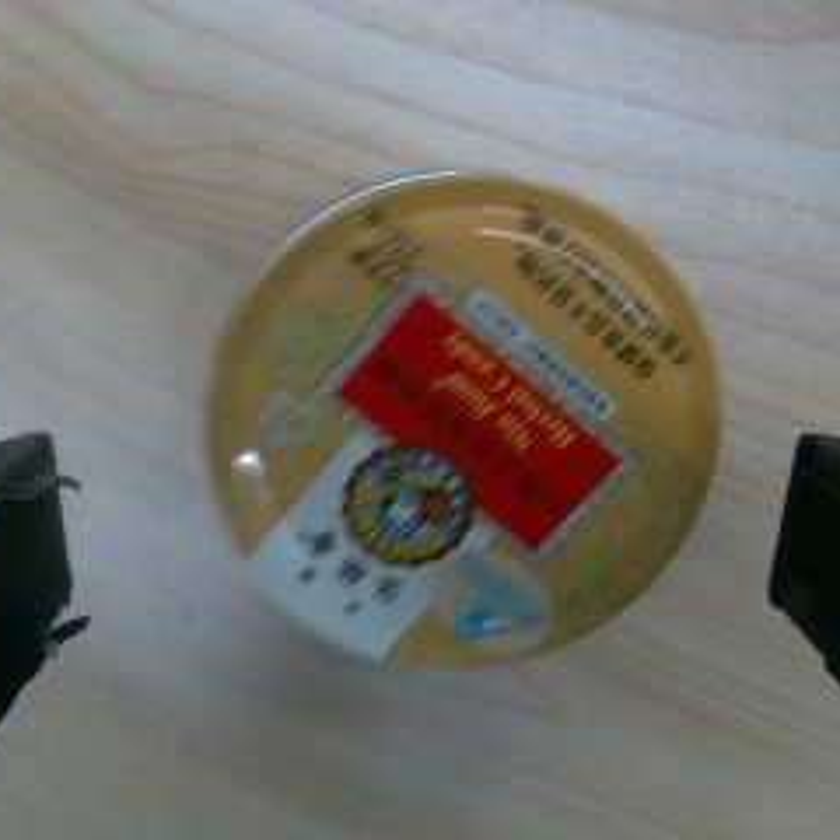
Question: Any idea how wide the round gold candy tin @ x=467, y=414 is? [mm] Answer in JSON.
Answer: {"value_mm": 67}

